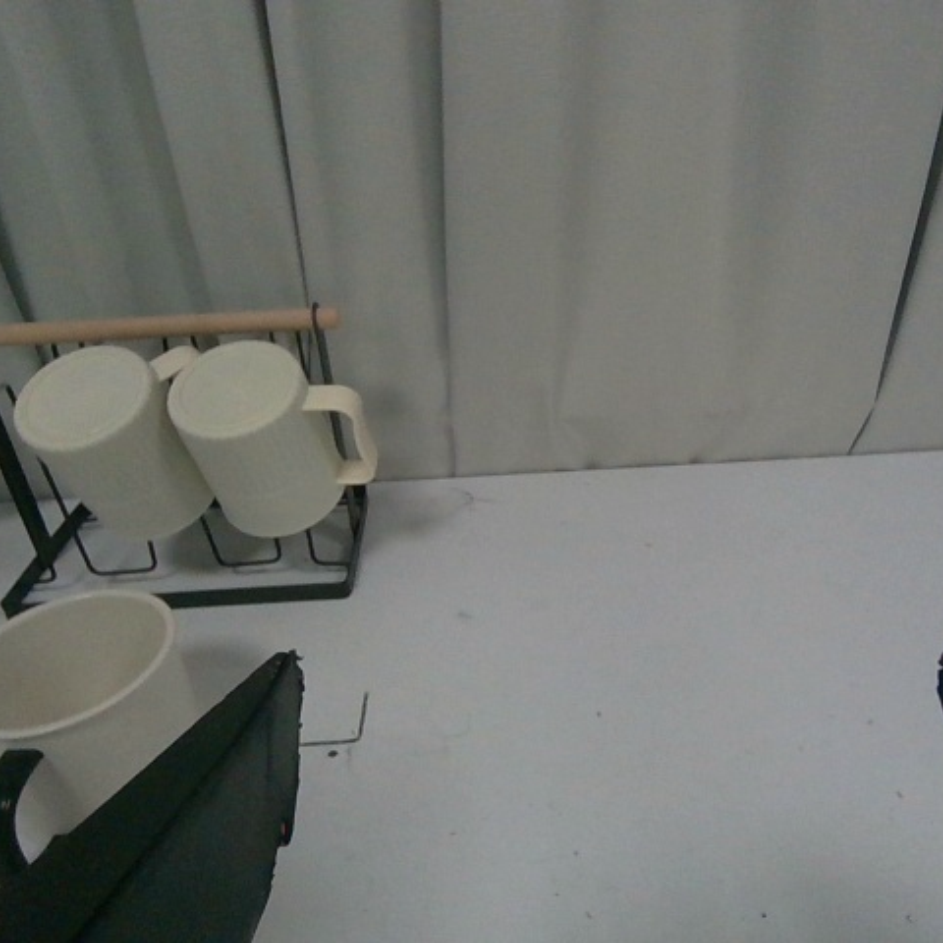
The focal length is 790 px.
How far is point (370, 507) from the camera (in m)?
0.615
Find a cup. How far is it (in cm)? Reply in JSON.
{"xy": [246, 413], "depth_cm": 42.1}
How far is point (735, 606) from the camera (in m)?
0.505
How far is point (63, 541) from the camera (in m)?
0.549
